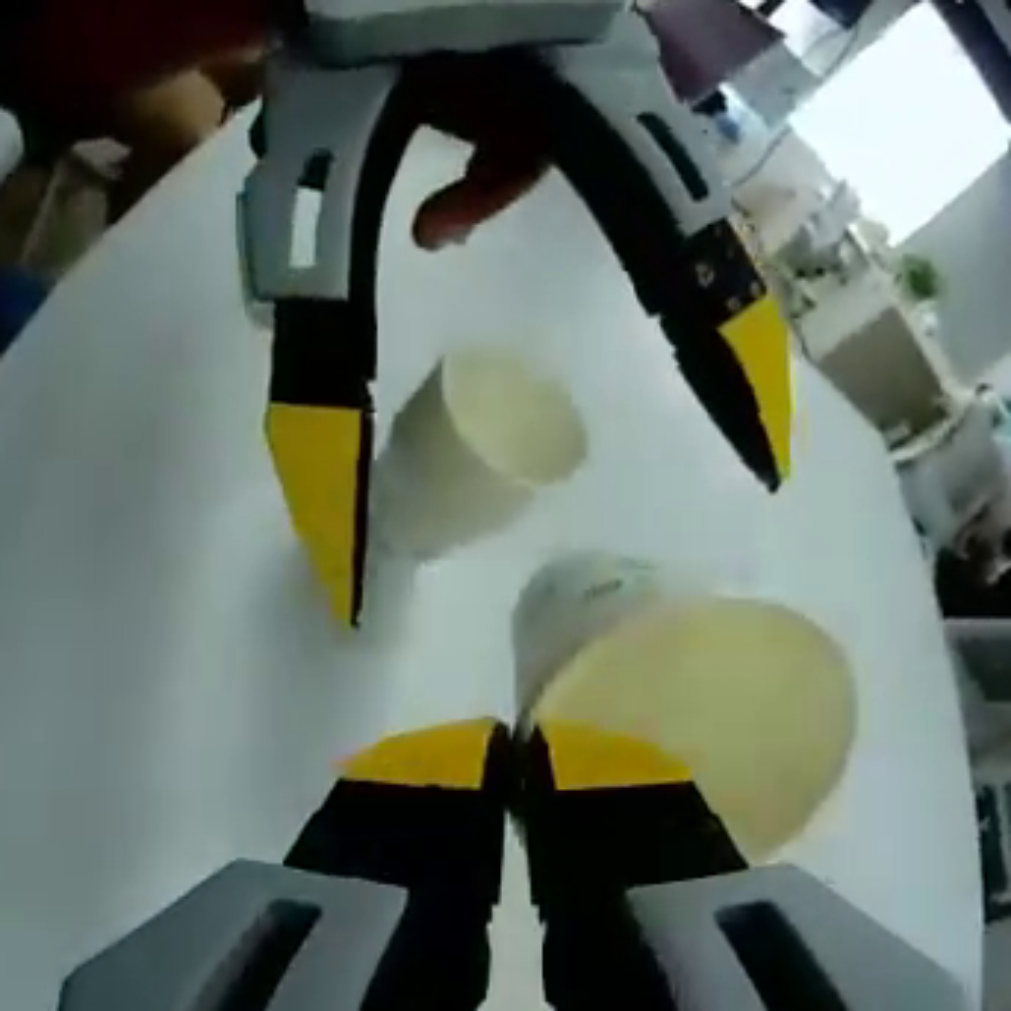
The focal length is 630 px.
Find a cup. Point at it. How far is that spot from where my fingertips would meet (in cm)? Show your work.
Where the fingertips would meet: at (560, 694), depth ≈ 12.8 cm
Cup: at (487, 431), depth ≈ 24.4 cm
Forward = object depth - fingertip depth = 24.4 - 12.8 = 11.6 cm
Right of the fingertips ≈ -1.9 cm
Down from the fingertips ≈ -5.8 cm
Total distance = √(forward² + right² + down²) = √(11.6² + (-1.9)² + (-5.8)²) = 13.1 cm
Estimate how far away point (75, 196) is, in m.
1.131
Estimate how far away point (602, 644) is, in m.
0.108
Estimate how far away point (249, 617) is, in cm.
26.4
